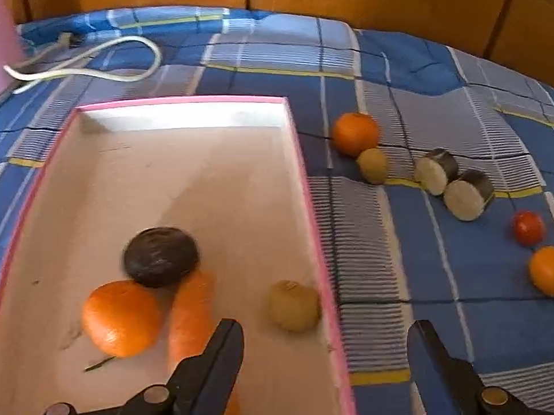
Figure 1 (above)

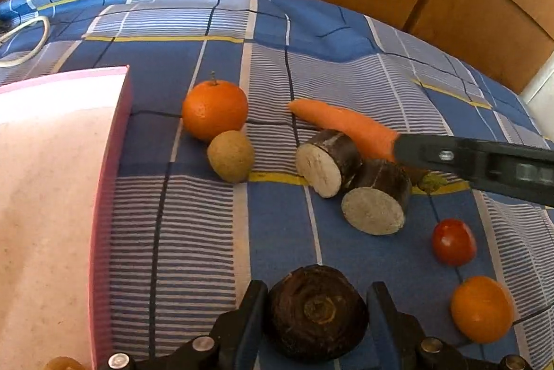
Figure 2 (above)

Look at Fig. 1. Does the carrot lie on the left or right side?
left
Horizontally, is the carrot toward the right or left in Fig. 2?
right
